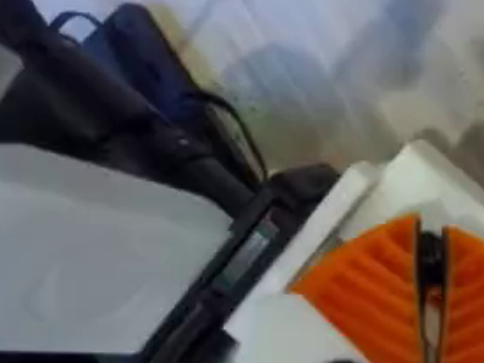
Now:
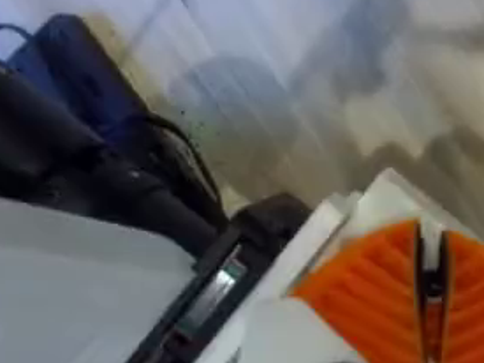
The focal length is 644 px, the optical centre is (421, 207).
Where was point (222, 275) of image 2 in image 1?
[256, 236]
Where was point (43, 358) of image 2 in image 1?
[98, 301]
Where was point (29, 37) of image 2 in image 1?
[98, 25]
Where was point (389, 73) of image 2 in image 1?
[431, 63]
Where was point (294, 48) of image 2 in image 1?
[342, 38]
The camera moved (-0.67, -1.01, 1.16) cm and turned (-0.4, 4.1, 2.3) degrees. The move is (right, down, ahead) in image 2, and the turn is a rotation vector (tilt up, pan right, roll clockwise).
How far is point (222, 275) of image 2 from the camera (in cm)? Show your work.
Same point in image 1: (256, 236)
Lens distortion: small
Corrected for the turn = (256, 236) rotated by (0.4, -4.1, -2.3) degrees = (207, 240)
Parallax in y = 240 - 275 = -35 px
Pixels from centre = 240 - 207 = 33 px
Depth = (focal length * move down - pixels from centre * move ahead) / parallax = (644 * (-1.01) - 33 * 1.16) / (-35) = (-650.44 - 38.28) / (-35) = -688.72 / (-35) = 19.7 cm
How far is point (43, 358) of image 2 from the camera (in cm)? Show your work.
Same point in image 1: (98, 301)
Lens distortion: small
Corrected for the turn = (98, 301) rotated by (0.4, -4.1, -2.3) degrees = (43, 314)
Parallax in y = 314 - 358 = -44 px
Pixels from centre = 314 - 207 = 107 px
Depth = (focal length * move down - pixels from centre * move ahead) / parallax = (644 * (-1.01) - 107 * 1.16) / (-44) = (-650.44 - 124.12) / (-44) = -774.56 / (-44) = 17.6 cm
